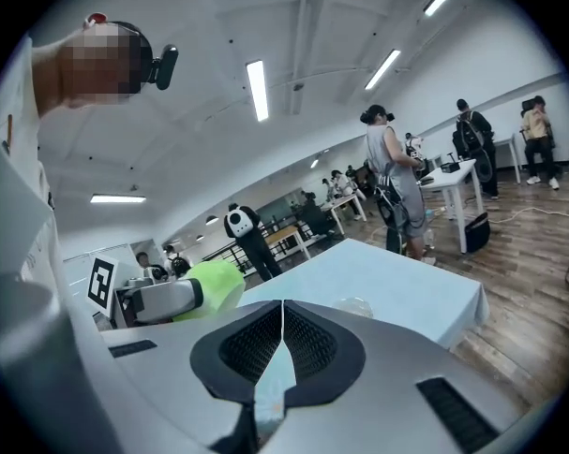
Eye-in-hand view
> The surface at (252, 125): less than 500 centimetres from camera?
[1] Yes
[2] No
1
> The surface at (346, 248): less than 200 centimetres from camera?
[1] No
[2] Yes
2
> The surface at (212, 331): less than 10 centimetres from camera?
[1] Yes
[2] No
1
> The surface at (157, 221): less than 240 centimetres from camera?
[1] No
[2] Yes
1
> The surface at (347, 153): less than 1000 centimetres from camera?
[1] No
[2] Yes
2
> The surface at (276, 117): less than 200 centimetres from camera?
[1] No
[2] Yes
1
